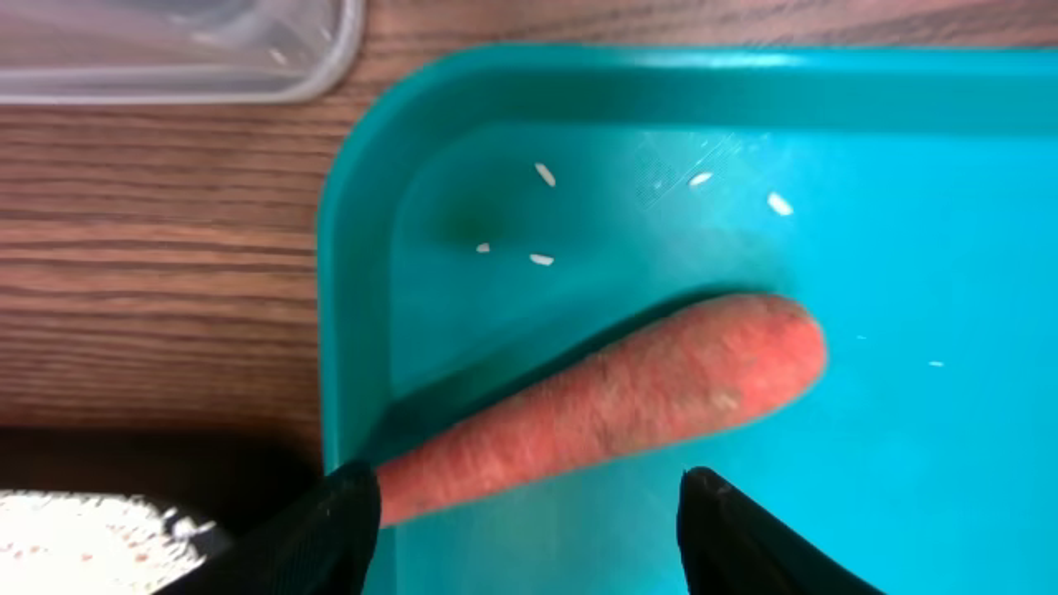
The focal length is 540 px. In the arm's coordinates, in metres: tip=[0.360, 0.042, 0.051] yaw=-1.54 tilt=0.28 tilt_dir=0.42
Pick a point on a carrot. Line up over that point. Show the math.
Carrot: at (629, 405)
Where the gripper would land: (539, 424)
Gap right in the picture ≈ 0.019 m
Gap up in the picture ≈ 0.006 m
Picture right, in the arm's axes = (cos(yaw), sin(yaw)) = (cos(-1.54), sin(-1.54)) = (0.031, -1.000)
Picture up, in the arm's axes = (-sin(yaw), cos(yaw)) = (1.000, 0.031)
Move = gap right × picture right + gap up × picture up = 0.019 × (0.031, -1.000) + 0.006 × (1.000, 0.031) = (0.007, -0.019) m
Target = tip + move = (0.360, 0.042) + (0.007, -0.019) = (0.367, 0.023) m
Length of the move = √(0.007² + (-0.019)²) = 0.02025 m
Lined up to begin with (within 0.02 m)? 0.02025 ≥ 0.02, so no
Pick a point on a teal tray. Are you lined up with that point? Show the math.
Teal tray: at (357, 248)
Where the gripper would land: (539, 424)
Gap right in the picture ≈ -0.048 m
Gap up in the picture ≈ 0.037 m
Picture right, in the arm's axes = (cos(yaw), sin(yaw)) = (cos(-1.54), sin(-1.54)) = (0.031, -1.000)
Picture up, in the arm's axes = (-sin(yaw), cos(yaw)) = (1.000, 0.031)
Move = gap right × picture right + gap up × picture up = -0.048 × (0.031, -1.000) + 0.037 × (1.000, 0.031) = (0.036, 0.049) m
Target = tip + move = (0.360, 0.042) + (0.036, 0.049) = (0.396, 0.091) m
Length of the move = √(0.036² + 0.049²) = 0.061 m
Lined up (within 0.02 m)? 0.061 ≥ 0.02, so no
